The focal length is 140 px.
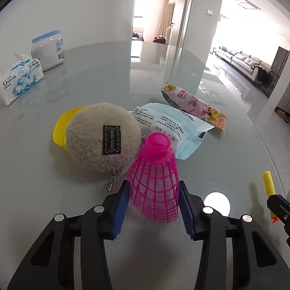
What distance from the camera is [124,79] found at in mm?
291

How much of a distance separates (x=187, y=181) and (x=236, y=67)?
5.501 metres

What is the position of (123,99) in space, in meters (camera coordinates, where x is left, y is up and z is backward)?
(0.039, 0.082, -0.234)

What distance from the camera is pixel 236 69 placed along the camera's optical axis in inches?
142.97

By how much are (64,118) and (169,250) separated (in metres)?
0.209

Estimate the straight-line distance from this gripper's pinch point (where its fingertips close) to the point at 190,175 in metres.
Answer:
0.047

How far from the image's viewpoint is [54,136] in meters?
0.148

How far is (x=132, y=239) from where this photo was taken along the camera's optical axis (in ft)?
0.332

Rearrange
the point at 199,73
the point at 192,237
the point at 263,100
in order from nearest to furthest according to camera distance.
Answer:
the point at 192,237 < the point at 199,73 < the point at 263,100

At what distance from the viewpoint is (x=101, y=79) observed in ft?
0.946

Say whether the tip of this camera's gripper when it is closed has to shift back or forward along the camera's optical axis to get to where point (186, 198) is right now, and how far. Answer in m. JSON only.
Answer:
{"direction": "back", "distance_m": 0.040}

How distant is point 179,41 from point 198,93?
2.128 metres

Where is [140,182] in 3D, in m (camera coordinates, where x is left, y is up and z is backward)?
(0.004, -0.028, -0.099)

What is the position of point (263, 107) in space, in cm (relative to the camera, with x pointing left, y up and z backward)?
(-252.0, 84.1, -201.5)

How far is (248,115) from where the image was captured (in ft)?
5.417

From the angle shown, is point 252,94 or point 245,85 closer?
point 252,94

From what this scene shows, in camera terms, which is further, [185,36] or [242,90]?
[242,90]

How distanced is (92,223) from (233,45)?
23.070 feet

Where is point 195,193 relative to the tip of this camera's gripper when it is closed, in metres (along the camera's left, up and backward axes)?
(-0.045, -0.013, -0.003)

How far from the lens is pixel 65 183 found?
129 mm

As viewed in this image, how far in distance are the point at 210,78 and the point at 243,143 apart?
283 millimetres

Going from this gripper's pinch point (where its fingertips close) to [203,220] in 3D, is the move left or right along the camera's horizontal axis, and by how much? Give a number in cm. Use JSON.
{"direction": "right", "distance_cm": 2.6}

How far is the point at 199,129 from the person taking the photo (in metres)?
0.143

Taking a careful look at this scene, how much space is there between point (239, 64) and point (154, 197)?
17.782 ft

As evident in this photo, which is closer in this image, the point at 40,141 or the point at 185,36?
the point at 40,141

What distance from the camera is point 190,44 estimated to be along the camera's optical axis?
153.7 centimetres

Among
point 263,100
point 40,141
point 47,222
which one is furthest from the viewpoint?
point 263,100
